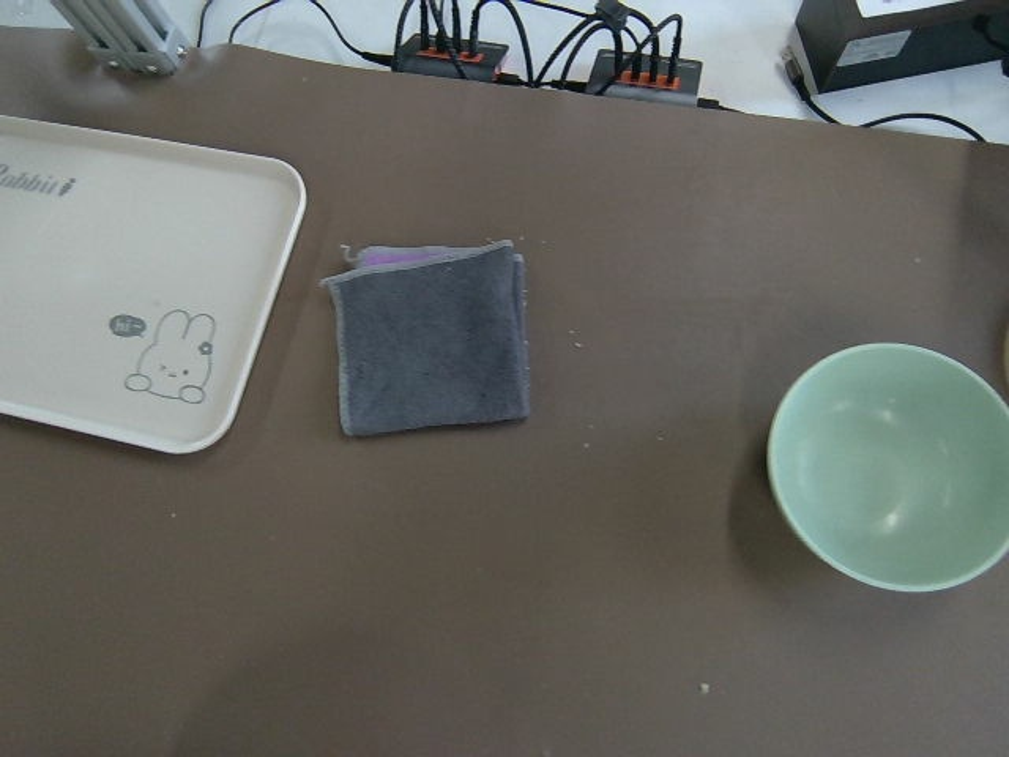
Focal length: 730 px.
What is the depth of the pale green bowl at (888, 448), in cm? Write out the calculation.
Real size ≈ 13.1 cm
Edge pixels: (888, 344), (888, 587)
Size in pixels = 587 - 344 = 243 px
Depth = focal length · real size / size in pixels = 730 · 13.1 / 243 = 39.4 cm
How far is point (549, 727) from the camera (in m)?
0.42
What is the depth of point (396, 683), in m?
0.44
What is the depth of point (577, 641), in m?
0.43
